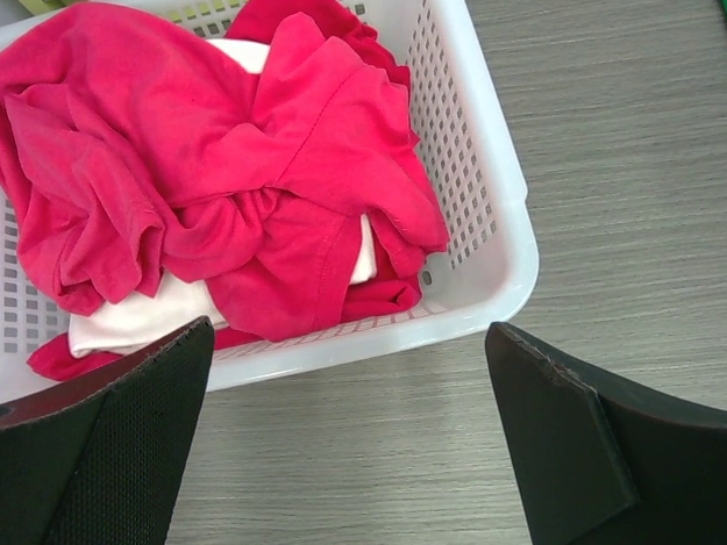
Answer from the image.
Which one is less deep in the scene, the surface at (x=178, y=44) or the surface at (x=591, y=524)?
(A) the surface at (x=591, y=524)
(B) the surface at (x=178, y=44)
(A)
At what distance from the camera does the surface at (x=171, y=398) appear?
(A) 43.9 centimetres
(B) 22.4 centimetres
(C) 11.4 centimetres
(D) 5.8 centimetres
(C)
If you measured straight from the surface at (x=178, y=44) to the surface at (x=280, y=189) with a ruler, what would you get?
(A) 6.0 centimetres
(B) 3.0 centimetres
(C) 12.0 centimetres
(C)
